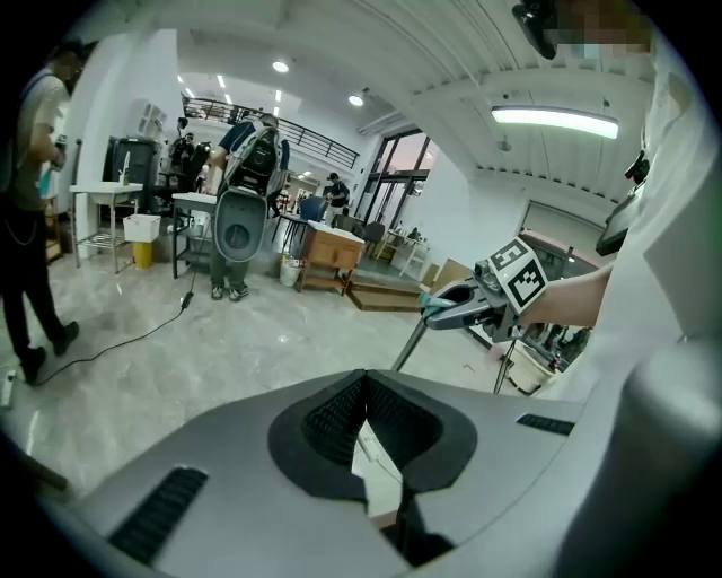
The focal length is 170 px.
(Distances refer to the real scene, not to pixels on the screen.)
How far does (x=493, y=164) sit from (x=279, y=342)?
14.473 ft

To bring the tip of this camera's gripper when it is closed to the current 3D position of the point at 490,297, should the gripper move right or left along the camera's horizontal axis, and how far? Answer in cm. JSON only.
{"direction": "right", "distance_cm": 16.9}

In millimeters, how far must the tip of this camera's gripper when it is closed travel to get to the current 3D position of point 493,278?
214

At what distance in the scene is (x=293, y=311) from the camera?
5.288ft

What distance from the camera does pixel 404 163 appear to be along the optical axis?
4639mm

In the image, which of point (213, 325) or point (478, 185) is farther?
point (478, 185)

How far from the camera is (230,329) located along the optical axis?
3.578ft

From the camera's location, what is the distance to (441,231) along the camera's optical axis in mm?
3504

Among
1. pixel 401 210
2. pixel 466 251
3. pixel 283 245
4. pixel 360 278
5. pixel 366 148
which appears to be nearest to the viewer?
pixel 283 245

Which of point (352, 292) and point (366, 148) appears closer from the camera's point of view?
point (352, 292)

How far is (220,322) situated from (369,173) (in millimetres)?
6475

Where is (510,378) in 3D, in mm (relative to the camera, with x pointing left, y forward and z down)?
(-2077, 1782, 1315)

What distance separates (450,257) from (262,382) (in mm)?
3618

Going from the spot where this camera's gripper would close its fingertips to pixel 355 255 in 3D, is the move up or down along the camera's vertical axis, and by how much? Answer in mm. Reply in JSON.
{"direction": "up", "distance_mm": 411}

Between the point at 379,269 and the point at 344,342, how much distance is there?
207.9 cm

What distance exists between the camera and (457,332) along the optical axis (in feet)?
8.698

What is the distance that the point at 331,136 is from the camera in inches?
187.17

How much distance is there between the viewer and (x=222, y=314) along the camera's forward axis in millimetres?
1170

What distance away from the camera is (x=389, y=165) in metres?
5.125

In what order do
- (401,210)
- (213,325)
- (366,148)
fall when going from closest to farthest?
(213,325)
(401,210)
(366,148)

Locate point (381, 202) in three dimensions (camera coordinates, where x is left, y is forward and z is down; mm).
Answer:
(-647, 5216, -2648)

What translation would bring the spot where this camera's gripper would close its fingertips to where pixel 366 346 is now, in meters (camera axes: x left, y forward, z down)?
(-0.033, 1.451, 0.520)

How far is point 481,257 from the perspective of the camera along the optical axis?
2.820m

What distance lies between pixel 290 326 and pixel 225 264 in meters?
0.787

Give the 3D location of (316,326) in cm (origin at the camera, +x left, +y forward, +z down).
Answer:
(41.8, 153.9, 38.8)

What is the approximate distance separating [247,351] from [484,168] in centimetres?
475.6

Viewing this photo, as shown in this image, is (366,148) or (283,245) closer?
(283,245)
